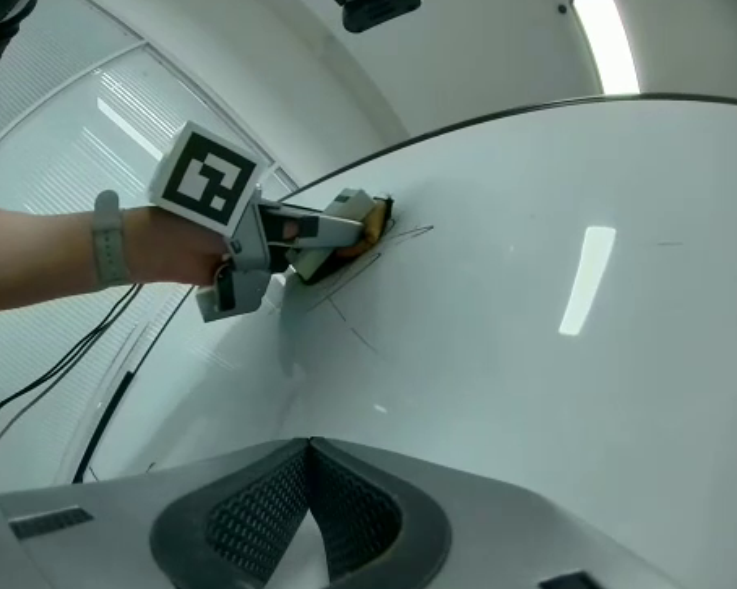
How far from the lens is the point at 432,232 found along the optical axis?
21.7 centimetres

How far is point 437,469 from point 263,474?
5.8 centimetres

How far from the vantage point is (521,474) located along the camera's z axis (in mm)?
85

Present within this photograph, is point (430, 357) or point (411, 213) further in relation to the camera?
point (411, 213)

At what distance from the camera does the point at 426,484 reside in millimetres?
62

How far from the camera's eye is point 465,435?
108 mm

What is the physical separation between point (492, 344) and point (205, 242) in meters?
0.205

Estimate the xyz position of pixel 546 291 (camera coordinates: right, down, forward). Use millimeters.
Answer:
(105, -3, 134)

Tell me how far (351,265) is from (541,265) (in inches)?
6.50

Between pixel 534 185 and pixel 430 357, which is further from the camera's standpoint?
pixel 534 185

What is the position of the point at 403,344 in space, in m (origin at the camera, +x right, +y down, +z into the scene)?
(0.023, 0.033, 0.160)

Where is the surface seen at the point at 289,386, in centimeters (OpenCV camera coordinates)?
(-6.3, 7.6, 18.4)

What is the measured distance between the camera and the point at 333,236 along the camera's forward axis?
0.742ft

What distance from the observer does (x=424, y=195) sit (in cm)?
26.0

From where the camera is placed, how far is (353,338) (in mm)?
185

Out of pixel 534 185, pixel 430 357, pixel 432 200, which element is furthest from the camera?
pixel 432 200

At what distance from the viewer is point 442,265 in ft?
0.614

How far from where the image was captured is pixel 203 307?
0.646 feet

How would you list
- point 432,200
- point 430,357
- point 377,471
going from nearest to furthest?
1. point 377,471
2. point 430,357
3. point 432,200

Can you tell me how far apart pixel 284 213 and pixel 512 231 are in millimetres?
179

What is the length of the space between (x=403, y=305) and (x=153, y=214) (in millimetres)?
202

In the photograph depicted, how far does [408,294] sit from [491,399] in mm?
95

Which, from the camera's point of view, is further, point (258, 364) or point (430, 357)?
point (258, 364)
